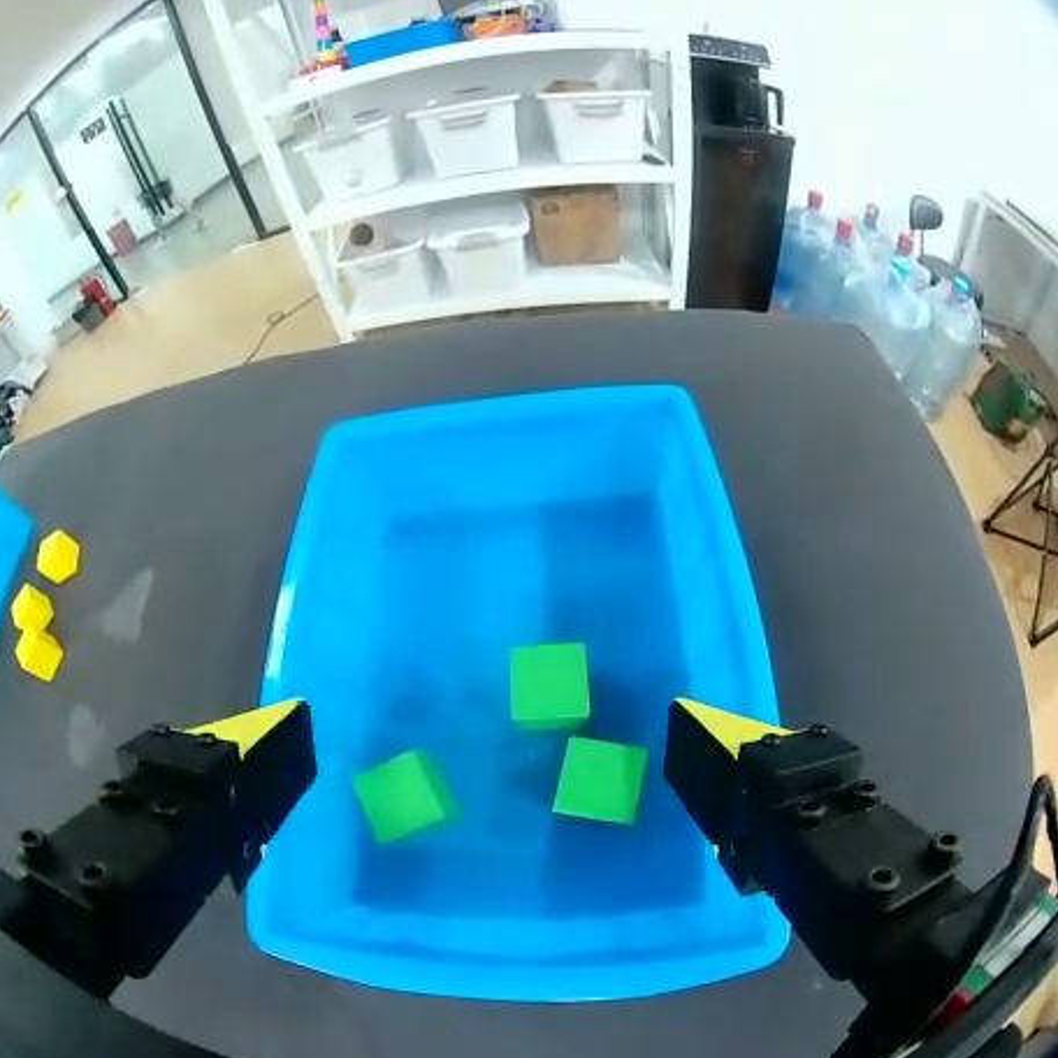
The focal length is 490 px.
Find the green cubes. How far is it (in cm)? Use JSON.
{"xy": [551, 683], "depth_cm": 17.9}
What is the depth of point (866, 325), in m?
0.96
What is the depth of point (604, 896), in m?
0.16
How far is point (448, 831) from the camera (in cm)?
18.1
